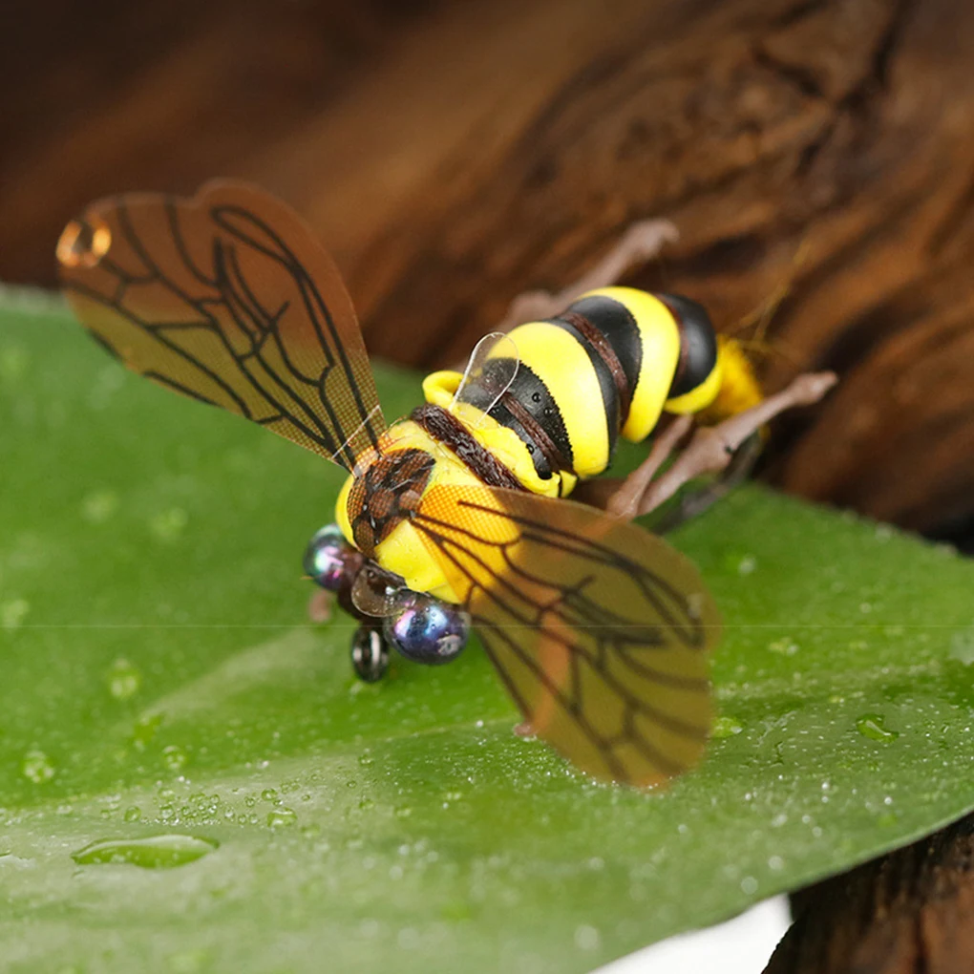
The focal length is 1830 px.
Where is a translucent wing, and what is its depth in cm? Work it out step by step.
Location: (227, 309)
Edge pixels: (84, 213), (385, 424)
Span in the image = √((385 - 84)² + (424 - 213)²) = 368 px
Actual span ≈ 2.7 cm
Depth = focal length × actual span / span in the image = 1830 × 2.7 / 368 = 13.4 cm
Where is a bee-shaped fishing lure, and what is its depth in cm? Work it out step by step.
Location: (443, 461)
Edge pixels: (93, 204), (707, 661)
Span in the image = √((707 - 93)² + (661 - 204)²) = 765 px
Actual span ≈ 5.4 cm
Depth = focal length × actual span / span in the image = 1830 × 5.4 / 765 = 12.9 cm
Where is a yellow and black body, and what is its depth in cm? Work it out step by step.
Location: (549, 410)
Edge pixels: (339, 524), (710, 326)
Span in the image = √((710 - 339)² + (524 - 326)²) = 421 px
Actual span ≈ 3.0 cm
Depth = focal length × actual span / span in the image = 1830 × 3.0 / 421 = 13.0 cm
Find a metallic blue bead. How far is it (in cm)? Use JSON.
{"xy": [429, 630], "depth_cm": 12.4}
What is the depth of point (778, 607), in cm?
13.0
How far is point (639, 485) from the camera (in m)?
0.131
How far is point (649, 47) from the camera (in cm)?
15.3
